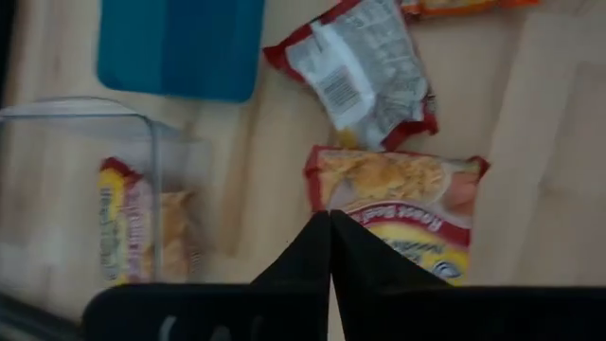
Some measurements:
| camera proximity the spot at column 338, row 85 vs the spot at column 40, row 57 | The spot at column 338, row 85. |
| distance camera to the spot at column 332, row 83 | 25cm. |
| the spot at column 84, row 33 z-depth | 32cm. |
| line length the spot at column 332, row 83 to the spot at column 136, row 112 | 21cm. |
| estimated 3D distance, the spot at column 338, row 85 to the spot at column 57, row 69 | 31cm. |
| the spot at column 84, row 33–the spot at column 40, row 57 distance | 6cm. |
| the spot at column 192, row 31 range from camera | 30cm. |
